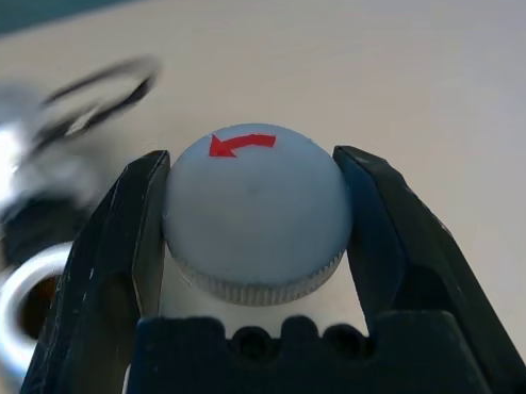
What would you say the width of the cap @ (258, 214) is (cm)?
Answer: roughly 4.7 cm
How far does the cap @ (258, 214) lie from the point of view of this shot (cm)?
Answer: roughly 10.3 cm
